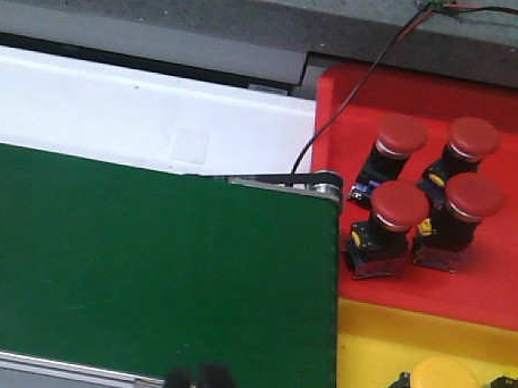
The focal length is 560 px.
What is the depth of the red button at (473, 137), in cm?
38.9
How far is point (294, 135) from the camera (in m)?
0.513
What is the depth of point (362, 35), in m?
0.468
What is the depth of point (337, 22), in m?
0.463
